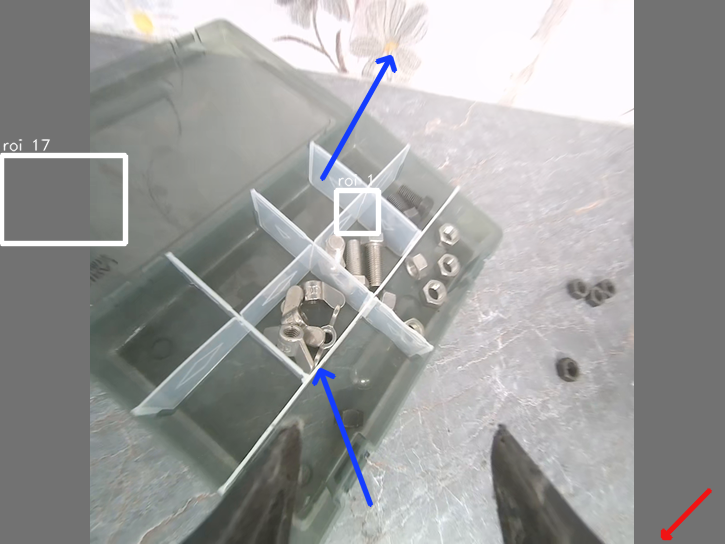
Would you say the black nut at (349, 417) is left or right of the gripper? left
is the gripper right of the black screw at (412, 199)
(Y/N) N
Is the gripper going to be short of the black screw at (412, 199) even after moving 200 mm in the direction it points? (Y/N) Y
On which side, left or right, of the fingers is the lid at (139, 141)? left
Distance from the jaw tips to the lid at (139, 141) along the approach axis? around 245 mm
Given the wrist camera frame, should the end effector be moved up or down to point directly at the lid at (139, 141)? up
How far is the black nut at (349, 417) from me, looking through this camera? around 255 mm
